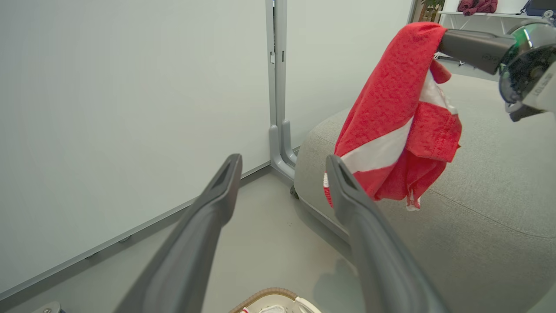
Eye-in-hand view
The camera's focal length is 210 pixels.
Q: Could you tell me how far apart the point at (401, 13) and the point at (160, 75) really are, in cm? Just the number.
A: 127.9
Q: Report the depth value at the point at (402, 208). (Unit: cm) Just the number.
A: 41.5
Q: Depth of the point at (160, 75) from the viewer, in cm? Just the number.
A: 51.0
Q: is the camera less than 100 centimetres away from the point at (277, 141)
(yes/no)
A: yes
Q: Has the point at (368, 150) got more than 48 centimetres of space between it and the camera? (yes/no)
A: no
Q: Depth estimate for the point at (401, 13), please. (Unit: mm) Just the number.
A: 1132
